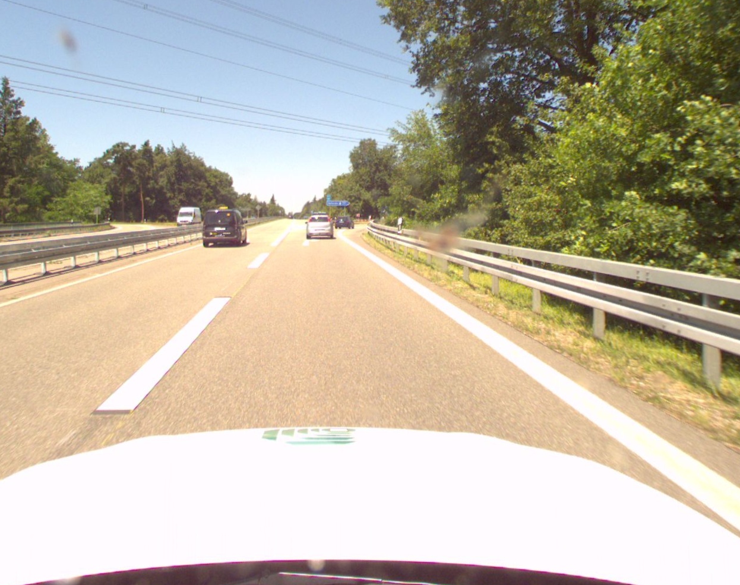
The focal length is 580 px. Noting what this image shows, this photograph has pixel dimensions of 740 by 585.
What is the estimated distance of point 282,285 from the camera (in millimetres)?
12232

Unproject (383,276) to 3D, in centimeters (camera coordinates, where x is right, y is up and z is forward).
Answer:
(24, 41, 1391)

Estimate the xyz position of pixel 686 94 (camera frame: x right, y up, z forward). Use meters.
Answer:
(4.41, 2.79, 8.43)

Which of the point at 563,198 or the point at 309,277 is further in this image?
the point at 309,277

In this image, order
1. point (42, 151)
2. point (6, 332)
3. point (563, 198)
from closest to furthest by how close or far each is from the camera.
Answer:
point (6, 332) < point (563, 198) < point (42, 151)

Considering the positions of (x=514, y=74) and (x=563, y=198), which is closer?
(x=563, y=198)

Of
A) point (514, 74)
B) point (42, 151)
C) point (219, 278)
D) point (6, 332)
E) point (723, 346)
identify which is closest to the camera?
point (723, 346)

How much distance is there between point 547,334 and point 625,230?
2.53 metres

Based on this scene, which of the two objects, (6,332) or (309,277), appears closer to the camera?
(6,332)

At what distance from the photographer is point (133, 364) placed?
19.3ft

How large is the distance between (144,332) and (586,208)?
7.13 meters

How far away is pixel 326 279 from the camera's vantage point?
13.3m

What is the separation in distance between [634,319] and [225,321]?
5194mm

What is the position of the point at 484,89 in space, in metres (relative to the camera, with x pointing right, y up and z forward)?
(4.52, 8.06, 22.98)

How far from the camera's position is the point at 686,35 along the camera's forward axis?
7773 millimetres

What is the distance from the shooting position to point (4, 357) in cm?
604

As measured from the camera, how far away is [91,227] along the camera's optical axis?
62231 millimetres

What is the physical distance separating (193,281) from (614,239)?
28.6ft

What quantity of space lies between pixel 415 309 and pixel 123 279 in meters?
8.04

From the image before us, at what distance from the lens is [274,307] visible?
30.7ft

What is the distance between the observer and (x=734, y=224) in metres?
7.87

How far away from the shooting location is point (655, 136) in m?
8.07

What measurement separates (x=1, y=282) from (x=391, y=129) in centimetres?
2517
